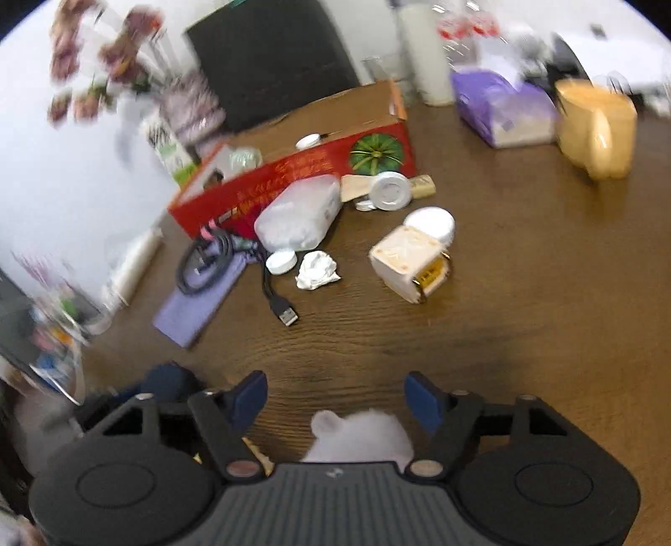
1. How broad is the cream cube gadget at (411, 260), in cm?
5.3 centimeters.
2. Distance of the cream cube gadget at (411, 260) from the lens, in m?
0.205 meters.
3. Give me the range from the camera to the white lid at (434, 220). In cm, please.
24.5 centimeters.
